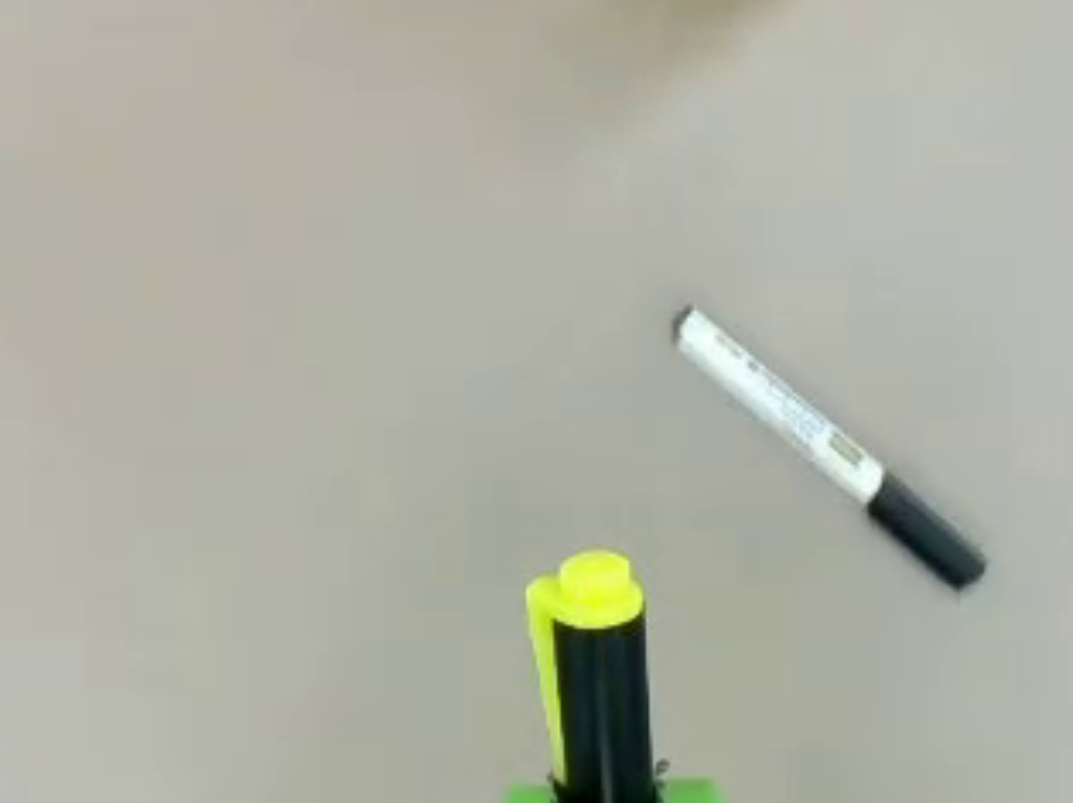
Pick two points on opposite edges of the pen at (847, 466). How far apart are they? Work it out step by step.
Real size ≈ 13.8 cm
Endpoints: (680, 319), (975, 578)
Size in pixels = √((975 - 680)² + (578 - 319)²) = 393 px
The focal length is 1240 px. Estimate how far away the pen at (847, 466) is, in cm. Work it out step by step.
Distance from the camera = focal length · real size / size in pixels = 1240 · 13.8 / 393 = 43.5 cm
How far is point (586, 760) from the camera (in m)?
0.14
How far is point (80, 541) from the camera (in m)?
0.45
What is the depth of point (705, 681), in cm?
44.2
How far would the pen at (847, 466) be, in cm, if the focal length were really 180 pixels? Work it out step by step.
Distance from the camera = focal length · real size / size in pixels = 180 · 13.8 / 393 = 6.3 cm
